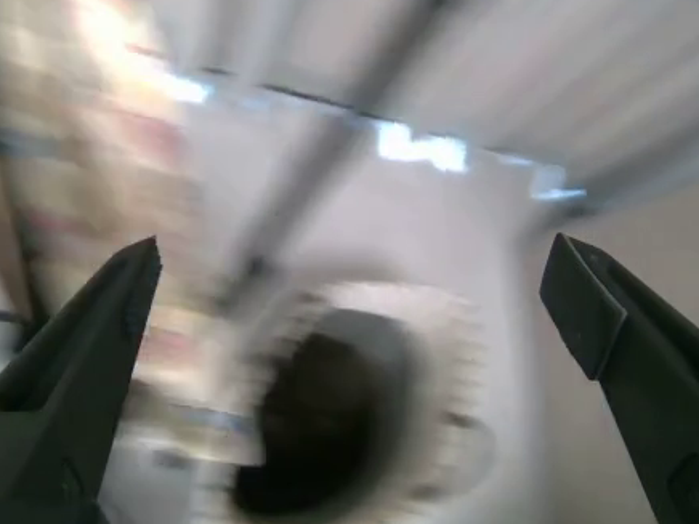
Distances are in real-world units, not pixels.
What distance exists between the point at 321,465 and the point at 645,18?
1.165 meters

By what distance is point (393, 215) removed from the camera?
4.801 feet

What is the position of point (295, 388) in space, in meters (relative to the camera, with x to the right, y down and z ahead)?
(-0.124, 0.289, 1.178)

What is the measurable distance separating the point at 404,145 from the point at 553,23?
51.4cm

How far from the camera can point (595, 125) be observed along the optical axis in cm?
150.0

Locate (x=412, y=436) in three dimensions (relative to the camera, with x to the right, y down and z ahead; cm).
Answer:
(11.0, 30.8, 92.0)

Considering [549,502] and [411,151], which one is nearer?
[549,502]

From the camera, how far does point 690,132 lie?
4.598ft

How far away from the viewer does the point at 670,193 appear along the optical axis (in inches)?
47.77

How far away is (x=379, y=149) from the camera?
150.9 cm

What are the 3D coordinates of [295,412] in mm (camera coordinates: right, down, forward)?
(-122, 337, 1153)

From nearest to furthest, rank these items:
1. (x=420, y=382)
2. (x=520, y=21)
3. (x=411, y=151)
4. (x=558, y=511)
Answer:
(x=420, y=382)
(x=520, y=21)
(x=558, y=511)
(x=411, y=151)

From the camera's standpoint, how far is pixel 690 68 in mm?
1271

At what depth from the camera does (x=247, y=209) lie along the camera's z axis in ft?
4.248

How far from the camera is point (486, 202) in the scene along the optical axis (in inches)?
62.66

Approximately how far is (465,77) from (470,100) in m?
0.091

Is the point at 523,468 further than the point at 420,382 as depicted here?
Yes

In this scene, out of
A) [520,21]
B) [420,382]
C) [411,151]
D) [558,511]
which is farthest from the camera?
[411,151]

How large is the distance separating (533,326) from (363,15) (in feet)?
3.043

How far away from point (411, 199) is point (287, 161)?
372 millimetres

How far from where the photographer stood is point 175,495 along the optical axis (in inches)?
41.14

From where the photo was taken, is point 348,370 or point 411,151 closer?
point 348,370

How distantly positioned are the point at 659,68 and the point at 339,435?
1142mm
